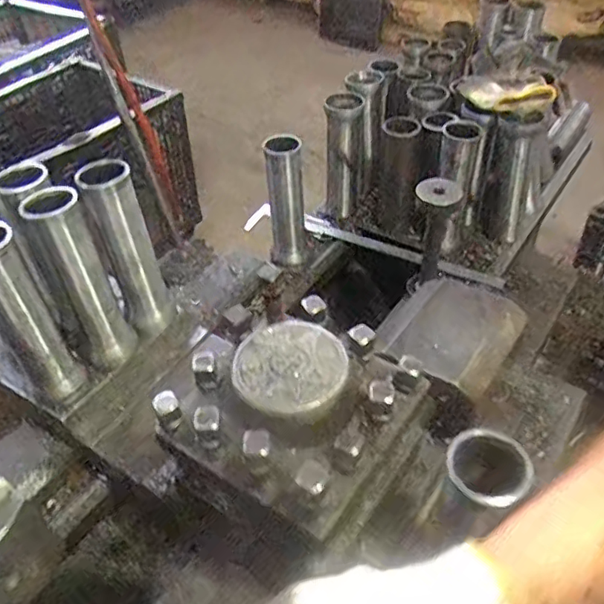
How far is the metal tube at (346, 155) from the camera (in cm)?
90.4
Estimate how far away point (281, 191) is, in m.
0.810
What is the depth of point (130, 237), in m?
0.603
